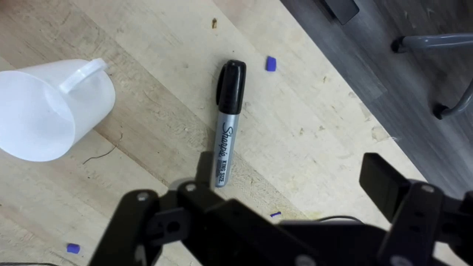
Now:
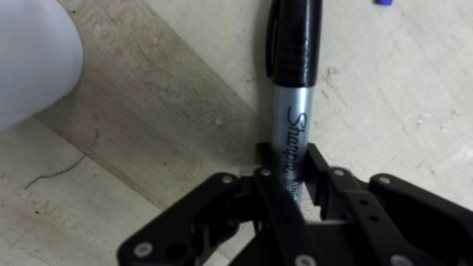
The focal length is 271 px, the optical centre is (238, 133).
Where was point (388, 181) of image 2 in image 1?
on the gripper
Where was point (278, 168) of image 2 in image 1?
[215, 154]
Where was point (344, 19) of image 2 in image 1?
[251, 78]
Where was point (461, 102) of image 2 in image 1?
[325, 121]
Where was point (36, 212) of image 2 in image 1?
[88, 177]
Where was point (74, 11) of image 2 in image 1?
[111, 74]
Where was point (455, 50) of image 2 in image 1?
[316, 94]
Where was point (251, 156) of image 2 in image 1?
[206, 149]
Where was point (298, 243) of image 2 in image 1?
on the gripper
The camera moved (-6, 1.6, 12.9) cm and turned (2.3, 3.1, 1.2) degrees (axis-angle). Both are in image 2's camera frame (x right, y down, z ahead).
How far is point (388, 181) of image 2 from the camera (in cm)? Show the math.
Match in image 1: it moves with the camera, so can't triangulate
Depth ≈ 11.8 cm
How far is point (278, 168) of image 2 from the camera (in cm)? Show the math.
Match in image 1: (215, 154)
Lens distortion: small
With the camera's turn undone = (215, 154) rotated by (-2.3, -3.1, -1.2) degrees = (201, 166)
Disparity in x = 201 - 278 = -77 px
Pixels from centre = 201 - 238 = -37 px
Depth = (focal length * move right - pixels from centre * move ahead) / disparity = (271 * (-6) - (-37) * 12.9) / (-77) = (-1626 - (-477.3)) / (-77) = -1148.7 / (-77) = 14.9 cm
